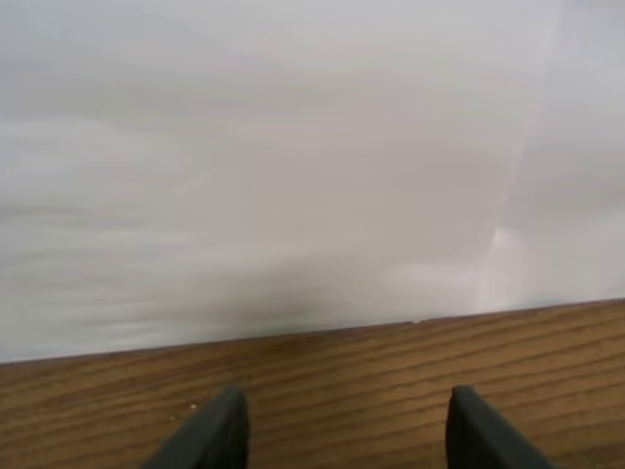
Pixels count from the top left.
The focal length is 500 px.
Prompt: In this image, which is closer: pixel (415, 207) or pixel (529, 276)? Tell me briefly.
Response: Pixel (415, 207) is closer to the camera.

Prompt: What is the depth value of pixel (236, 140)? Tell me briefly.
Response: That's 18.9 cm.

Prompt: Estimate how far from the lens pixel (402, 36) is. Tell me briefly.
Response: 16.6 cm or so.

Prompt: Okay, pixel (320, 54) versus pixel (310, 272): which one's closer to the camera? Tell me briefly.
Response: The nearer one is pixel (320, 54).

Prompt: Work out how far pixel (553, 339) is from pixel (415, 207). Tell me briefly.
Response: About 11.0 cm.

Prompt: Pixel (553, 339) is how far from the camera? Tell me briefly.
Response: It's roughly 25.0 cm from the lens.

